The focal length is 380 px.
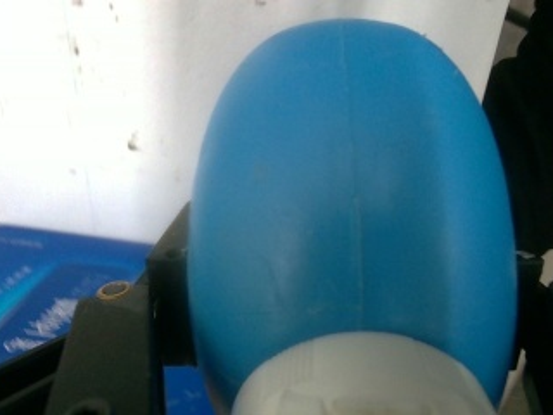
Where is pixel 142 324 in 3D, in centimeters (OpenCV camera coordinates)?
(-2.3, 2.0, 6.6)

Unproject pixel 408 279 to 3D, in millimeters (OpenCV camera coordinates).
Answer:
(22, 12, 61)

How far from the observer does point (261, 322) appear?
0.064 metres

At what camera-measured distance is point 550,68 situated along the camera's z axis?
0.360 m

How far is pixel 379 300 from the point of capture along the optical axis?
0.200ft

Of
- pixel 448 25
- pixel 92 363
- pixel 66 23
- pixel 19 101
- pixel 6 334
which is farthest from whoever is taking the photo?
pixel 19 101

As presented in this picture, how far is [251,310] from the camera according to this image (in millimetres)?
65

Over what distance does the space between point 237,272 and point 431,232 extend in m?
0.034

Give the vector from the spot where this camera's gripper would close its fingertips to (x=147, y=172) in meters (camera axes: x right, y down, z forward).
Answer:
(-0.117, -0.036, 0.192)

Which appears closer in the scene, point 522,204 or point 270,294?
point 270,294

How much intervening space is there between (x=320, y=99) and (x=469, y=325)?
0.154 ft

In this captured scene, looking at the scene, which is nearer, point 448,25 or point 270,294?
point 270,294

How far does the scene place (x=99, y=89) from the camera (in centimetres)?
28.3

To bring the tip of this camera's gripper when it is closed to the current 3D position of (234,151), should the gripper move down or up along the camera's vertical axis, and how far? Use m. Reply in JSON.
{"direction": "up", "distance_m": 0.018}

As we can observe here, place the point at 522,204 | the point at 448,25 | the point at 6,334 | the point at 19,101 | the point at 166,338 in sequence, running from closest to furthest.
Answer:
the point at 166,338, the point at 6,334, the point at 448,25, the point at 19,101, the point at 522,204

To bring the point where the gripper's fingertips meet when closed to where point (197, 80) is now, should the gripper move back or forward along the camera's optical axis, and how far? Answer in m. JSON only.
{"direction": "forward", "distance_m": 0.161}

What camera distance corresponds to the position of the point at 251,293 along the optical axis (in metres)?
0.065

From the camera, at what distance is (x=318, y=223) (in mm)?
64

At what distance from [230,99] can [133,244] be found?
0.282 metres

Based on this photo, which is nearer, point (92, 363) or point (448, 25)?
point (92, 363)

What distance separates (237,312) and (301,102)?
40mm

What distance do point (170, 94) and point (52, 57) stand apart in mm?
88

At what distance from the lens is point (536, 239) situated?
39.5 centimetres

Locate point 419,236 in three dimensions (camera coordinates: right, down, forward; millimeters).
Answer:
(24, 5, 62)

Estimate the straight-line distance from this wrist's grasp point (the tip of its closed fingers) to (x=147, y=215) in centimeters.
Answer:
24.0

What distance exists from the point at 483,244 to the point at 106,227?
32.3cm

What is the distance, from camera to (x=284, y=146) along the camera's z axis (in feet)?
0.222
